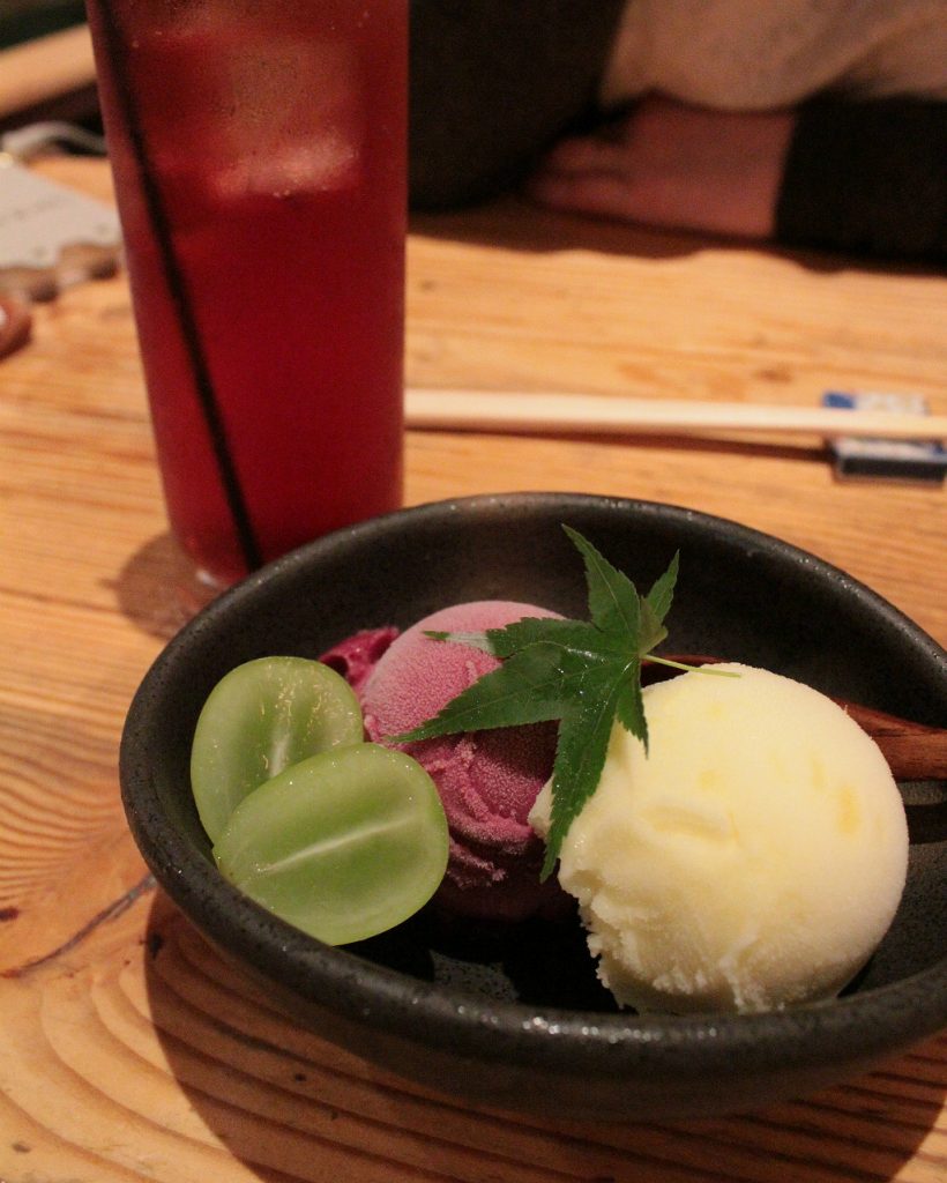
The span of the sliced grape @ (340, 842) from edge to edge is 29 mm.
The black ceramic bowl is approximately 139 mm in width.
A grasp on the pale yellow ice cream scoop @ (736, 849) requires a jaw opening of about 56 mm.
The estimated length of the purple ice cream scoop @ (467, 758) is 53 mm.
